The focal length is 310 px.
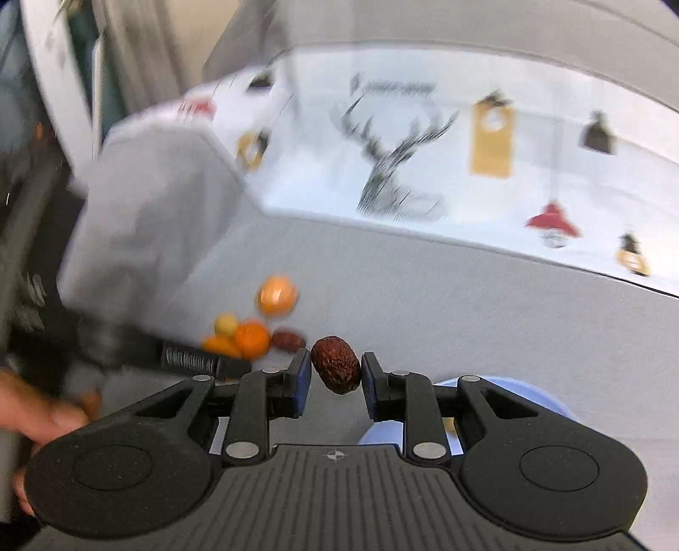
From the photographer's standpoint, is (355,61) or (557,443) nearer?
(557,443)

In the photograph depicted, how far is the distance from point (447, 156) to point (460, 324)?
256 millimetres

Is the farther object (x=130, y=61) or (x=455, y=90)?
(x=130, y=61)

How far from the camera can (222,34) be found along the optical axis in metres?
0.49

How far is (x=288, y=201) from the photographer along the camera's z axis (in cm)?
46.5

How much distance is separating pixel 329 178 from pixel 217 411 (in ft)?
1.46

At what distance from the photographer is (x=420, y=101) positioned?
41.0 centimetres

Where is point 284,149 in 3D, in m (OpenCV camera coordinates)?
(-0.087, -0.224, 0.497)

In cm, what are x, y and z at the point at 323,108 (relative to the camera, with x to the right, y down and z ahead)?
(-2.0, -28.5, 46.4)

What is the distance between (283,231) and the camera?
425 millimetres

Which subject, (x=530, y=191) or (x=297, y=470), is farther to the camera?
(x=530, y=191)

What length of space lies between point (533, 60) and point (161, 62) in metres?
0.90

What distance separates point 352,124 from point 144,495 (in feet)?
1.70

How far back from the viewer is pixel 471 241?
0.37 meters

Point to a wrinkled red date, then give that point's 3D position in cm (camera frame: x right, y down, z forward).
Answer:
(336,370), at (0.0, 3.8, 13.7)

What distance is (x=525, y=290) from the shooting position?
0.31m

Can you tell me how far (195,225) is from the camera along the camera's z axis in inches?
14.74

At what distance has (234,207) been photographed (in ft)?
1.38
